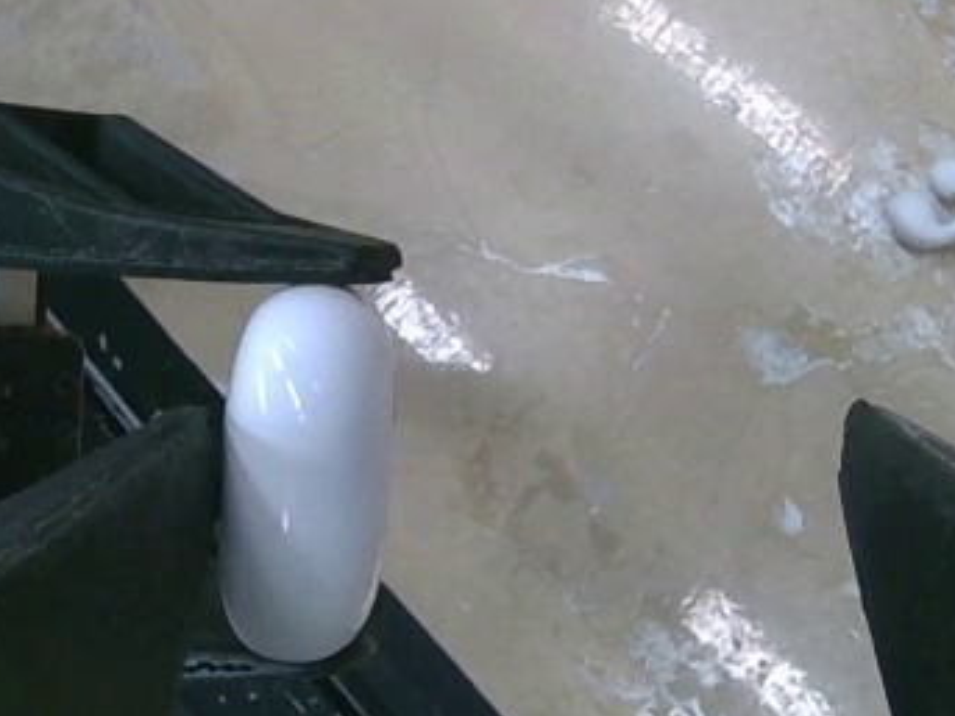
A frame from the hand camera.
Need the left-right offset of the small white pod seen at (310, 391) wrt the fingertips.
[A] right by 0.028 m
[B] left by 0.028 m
[B]
